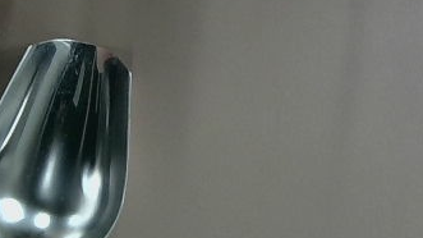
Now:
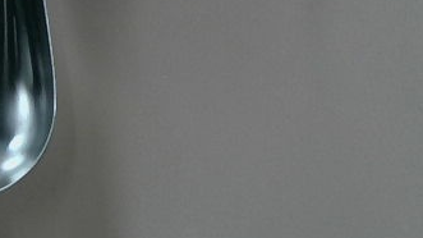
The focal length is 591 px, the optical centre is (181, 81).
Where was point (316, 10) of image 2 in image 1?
[337, 151]
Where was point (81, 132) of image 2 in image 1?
[125, 218]
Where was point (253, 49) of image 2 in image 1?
[282, 173]
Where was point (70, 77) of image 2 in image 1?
[127, 169]
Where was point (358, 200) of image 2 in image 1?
out of view
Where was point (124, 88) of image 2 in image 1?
[170, 187]
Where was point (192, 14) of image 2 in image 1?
[239, 135]
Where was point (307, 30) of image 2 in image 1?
[327, 165]
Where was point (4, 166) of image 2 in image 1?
out of view
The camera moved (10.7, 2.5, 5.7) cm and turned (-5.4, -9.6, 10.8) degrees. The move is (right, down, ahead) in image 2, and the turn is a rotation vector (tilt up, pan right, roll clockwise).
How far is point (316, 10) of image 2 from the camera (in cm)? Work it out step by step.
In image 1: (337, 151)
Lens distortion: small
Without the rotation = (337, 151) rotated by (5.4, 9.6, -10.8) degrees = (453, 56)
Shift in x = 453 - 316 = 137 px
Pixels from centre = 453 - 181 = 272 px
Depth = (focal length * move right - pixels from centre * move ahead) / shift = (591 * 10.7 - 272 * 5.7) / 137 = (6323.7 - 1550.4) / 137 = 4773.3 / 137 = 34.8 cm
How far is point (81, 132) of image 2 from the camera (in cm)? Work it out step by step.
In image 1: (125, 218)
Lens distortion: small
Without the rotation = (125, 218) rotated by (5.4, 9.6, -10.8) degrees = (245, 159)
Shift in x = 245 - 81 = 164 px
Pixels from centre = 245 - 181 = 64 px
Depth = (focal length * move right - pixels from centre * move ahead) / shift = (591 * 10.7 - 64 * 5.7) / 164 = (6323.7 - 364.8) / 164 = 5958.9 / 164 = 36.3 cm
